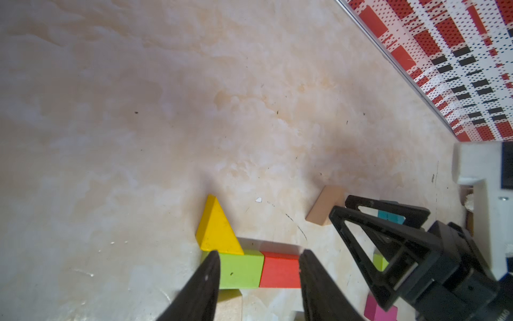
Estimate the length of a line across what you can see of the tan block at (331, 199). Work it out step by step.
Physical size ≈ 6.1 cm
Opposite edges: (317, 224), (340, 186)
Apparent size = √((340 - 317)² + (224 - 186)²) = 44 px
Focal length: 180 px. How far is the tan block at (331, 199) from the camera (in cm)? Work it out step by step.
Depth = focal length × physical size / apparent size = 180 × 6.1 / 44 = 25.0 cm
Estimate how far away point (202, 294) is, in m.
0.068
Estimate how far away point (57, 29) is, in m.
0.137
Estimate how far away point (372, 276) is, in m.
0.154
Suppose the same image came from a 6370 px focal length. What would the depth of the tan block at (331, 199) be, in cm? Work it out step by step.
Depth = focal length × physical size / apparent size = 6370 × 6.1 / 44 = 883.1 cm
